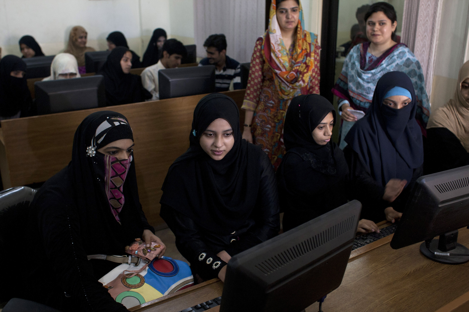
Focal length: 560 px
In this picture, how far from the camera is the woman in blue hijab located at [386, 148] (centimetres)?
The image puts the woman in blue hijab located at [386, 148] at a depth of 250 cm.

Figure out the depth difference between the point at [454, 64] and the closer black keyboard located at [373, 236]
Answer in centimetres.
The range offset of the point at [454, 64] beyond the black keyboard located at [373, 236] is 103 cm.

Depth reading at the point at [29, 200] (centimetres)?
The z-distance from the camera to the point at [29, 200] is 192 cm.

